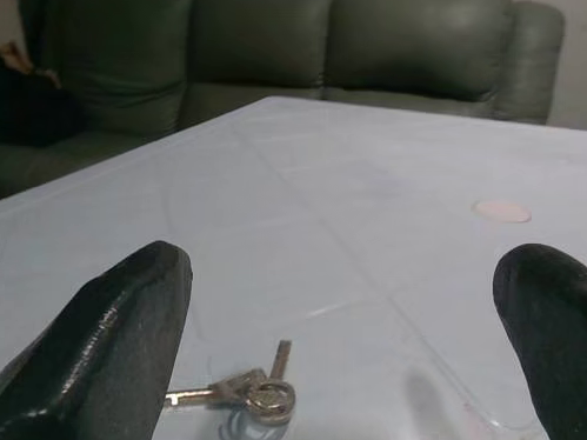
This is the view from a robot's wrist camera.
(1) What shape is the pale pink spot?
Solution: The pale pink spot is round.
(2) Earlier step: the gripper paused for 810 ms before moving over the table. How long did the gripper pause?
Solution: 810 ms
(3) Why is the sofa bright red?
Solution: The sofa isn't red; it is a dark greyish green.
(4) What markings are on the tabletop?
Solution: Faint thin lines
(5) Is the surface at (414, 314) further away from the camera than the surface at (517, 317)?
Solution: yes
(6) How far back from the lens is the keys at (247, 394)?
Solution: Depth: 205mm.
